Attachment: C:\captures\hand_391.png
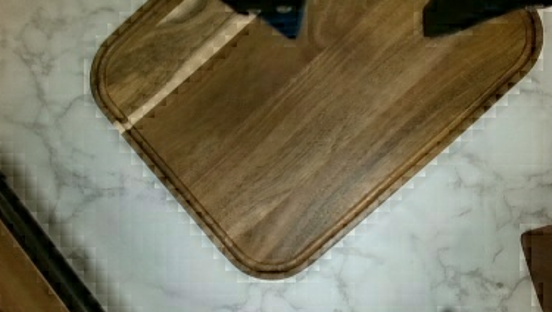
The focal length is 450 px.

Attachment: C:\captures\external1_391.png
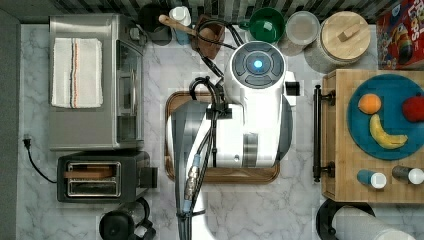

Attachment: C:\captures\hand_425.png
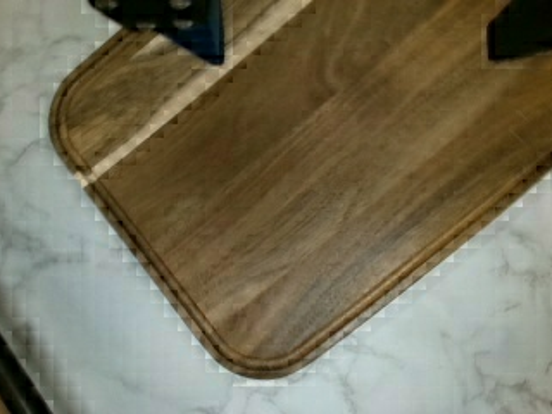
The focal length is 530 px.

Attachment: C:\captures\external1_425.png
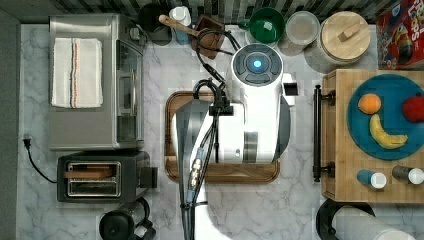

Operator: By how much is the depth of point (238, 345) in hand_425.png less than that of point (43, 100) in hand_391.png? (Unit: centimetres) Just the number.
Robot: 6.8
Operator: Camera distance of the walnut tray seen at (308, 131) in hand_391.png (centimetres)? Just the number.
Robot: 45.5
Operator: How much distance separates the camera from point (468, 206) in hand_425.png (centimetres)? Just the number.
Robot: 42.3
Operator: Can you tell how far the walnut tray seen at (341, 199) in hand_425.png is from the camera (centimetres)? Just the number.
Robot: 42.6
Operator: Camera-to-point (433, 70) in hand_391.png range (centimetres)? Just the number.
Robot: 45.3
